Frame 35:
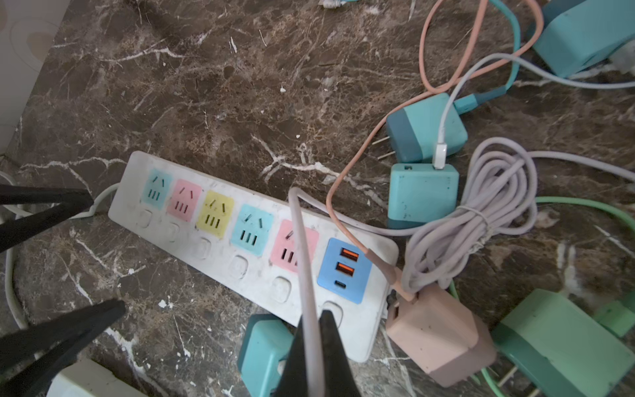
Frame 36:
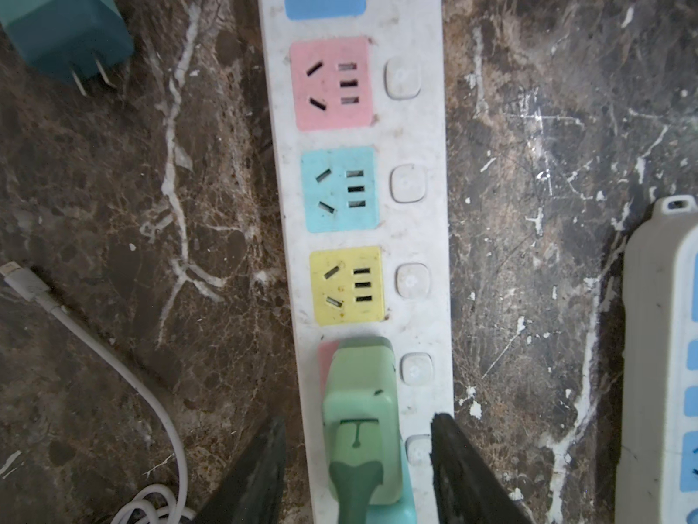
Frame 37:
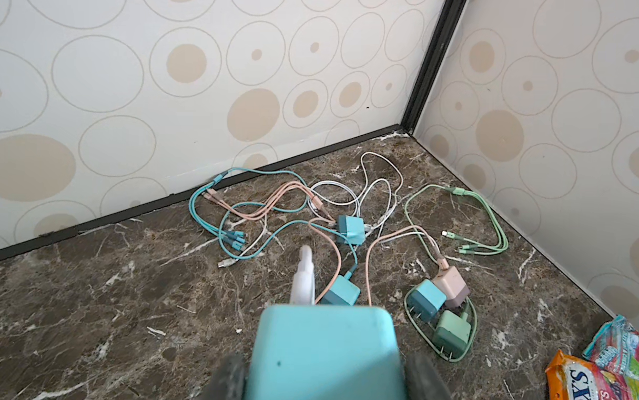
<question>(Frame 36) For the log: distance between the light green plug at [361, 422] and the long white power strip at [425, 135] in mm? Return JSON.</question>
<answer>{"value_mm": 112}</answer>
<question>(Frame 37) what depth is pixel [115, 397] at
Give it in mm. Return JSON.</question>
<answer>{"value_mm": 416}</answer>
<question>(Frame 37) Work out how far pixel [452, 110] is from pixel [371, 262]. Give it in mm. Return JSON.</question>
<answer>{"value_mm": 429}</answer>
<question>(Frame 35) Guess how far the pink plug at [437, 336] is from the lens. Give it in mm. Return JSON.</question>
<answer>{"value_mm": 127}</answer>
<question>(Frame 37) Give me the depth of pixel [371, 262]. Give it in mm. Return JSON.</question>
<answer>{"value_mm": 591}</answer>
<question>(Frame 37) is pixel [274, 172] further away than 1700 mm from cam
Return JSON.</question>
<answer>{"value": false}</answer>
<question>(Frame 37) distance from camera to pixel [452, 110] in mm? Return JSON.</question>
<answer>{"value_mm": 810}</answer>
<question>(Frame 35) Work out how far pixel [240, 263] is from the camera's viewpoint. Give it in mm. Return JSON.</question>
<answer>{"value_mm": 183}</answer>
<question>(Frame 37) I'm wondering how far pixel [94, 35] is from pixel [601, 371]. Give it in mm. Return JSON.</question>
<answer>{"value_mm": 779}</answer>
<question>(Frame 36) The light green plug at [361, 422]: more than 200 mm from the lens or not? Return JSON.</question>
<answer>{"value": false}</answer>
